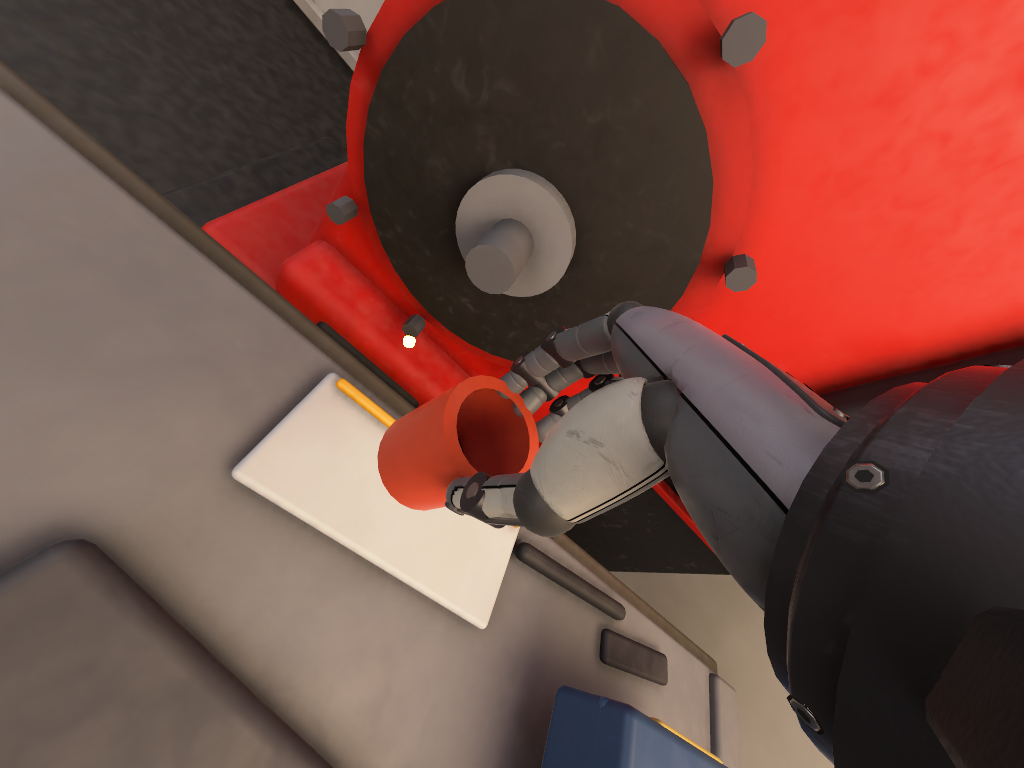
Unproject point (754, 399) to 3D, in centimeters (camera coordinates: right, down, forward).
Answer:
(4.3, 0.3, 6.4)

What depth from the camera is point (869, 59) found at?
0.359 metres

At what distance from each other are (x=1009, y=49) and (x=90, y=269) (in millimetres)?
798

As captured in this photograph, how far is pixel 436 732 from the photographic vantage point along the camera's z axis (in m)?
0.322

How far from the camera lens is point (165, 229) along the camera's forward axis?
307 millimetres

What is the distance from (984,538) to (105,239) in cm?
44.8

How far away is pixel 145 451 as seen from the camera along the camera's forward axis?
0.255 m

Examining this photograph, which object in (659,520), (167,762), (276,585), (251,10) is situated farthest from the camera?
(251,10)

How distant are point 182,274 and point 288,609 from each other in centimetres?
28.8

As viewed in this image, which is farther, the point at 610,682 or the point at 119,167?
the point at 610,682

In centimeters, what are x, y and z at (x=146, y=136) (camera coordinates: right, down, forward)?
(-111.2, -75.3, 109.8)

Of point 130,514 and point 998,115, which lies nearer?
point 130,514

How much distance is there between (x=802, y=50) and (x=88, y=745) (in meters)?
0.761

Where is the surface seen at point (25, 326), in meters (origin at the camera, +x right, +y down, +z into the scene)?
(-0.319, -0.038, 0.237)

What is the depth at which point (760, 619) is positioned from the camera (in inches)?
51.16

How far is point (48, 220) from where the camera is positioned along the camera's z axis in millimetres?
260

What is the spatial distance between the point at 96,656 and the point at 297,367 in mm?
220

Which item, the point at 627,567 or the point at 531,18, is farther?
the point at 627,567

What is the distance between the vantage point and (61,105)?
98.4 cm

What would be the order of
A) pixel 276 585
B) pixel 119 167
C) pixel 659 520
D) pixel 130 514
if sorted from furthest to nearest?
pixel 659 520 → pixel 119 167 → pixel 276 585 → pixel 130 514

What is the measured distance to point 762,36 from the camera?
1.043 feet

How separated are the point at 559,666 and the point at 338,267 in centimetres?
78.5

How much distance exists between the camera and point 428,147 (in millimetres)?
502
